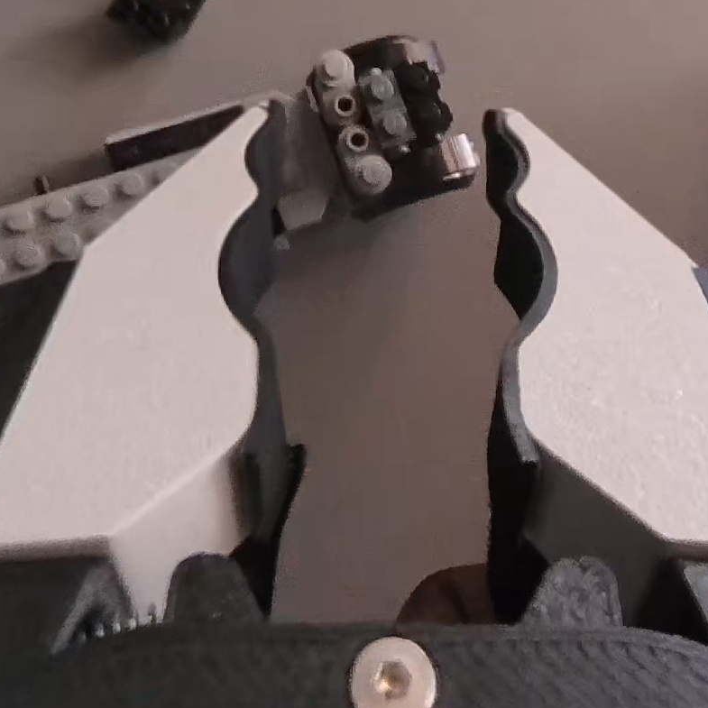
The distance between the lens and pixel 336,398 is 18 cm.
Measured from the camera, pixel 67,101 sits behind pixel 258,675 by 11 cm.
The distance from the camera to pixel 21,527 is 7 cm.
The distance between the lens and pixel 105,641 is 6 cm.
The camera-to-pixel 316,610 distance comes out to 18 cm.
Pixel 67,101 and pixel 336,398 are 10 cm apart.
